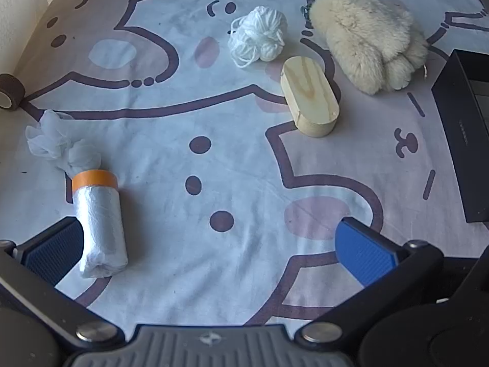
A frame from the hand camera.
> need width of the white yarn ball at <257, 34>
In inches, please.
2.6 inches
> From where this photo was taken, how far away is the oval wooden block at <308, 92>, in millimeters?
386 millimeters
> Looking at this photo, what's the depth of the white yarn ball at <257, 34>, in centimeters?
41.4 centimeters
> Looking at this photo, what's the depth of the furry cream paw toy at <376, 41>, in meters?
0.389 meters
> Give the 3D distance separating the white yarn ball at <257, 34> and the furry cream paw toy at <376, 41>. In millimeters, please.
136 millimeters
